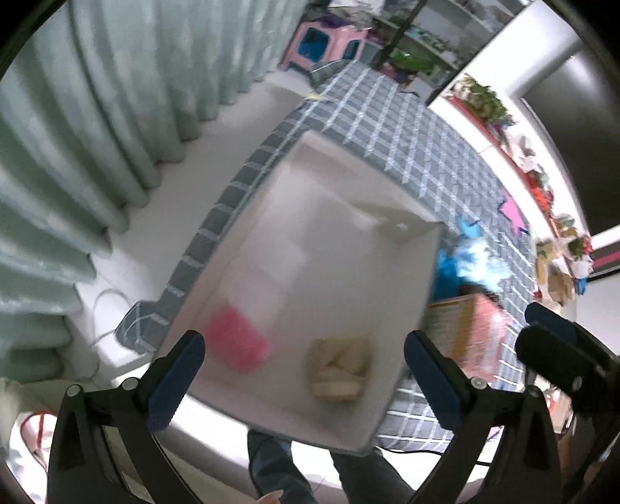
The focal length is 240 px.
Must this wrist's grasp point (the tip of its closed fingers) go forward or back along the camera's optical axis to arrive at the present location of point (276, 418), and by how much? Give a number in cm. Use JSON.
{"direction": "forward", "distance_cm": 6.9}

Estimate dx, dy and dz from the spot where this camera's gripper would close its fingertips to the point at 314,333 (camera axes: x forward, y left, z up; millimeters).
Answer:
(145, -11, -48)

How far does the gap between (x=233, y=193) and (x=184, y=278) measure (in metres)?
0.125

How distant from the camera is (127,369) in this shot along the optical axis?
2.026ft

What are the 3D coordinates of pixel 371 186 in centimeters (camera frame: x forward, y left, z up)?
(27.8, -8.3, 9.7)

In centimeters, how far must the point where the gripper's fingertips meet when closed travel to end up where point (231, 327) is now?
13.4

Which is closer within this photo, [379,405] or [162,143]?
[379,405]

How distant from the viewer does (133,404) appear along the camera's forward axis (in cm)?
5.1

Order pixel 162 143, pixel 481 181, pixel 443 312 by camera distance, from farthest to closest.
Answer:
pixel 162 143
pixel 481 181
pixel 443 312

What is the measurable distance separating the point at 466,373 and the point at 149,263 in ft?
2.974

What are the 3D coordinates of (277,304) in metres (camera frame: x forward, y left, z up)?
(0.272, 0.032, -0.046)

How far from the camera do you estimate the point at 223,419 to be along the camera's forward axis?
2.177 ft

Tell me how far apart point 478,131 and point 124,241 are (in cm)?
219.0

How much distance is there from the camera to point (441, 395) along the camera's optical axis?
0.069 meters

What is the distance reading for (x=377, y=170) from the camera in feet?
0.834

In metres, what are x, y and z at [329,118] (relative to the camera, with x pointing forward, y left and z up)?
(0.377, -0.045, 0.268)

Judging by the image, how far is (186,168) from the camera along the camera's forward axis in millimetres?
830

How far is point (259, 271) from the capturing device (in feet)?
0.907

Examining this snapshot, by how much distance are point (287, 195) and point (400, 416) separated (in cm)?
36.6

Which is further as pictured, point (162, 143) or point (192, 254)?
point (162, 143)

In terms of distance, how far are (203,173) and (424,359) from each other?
3.211ft

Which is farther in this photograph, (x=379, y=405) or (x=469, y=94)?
(x=469, y=94)

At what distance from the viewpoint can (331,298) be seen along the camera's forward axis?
291mm

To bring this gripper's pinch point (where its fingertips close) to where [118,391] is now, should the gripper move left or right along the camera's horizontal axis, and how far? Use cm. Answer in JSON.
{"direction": "left", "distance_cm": 6.4}

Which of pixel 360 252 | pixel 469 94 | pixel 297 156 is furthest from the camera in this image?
pixel 469 94

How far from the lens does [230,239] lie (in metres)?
0.201

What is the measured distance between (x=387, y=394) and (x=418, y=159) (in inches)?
17.62
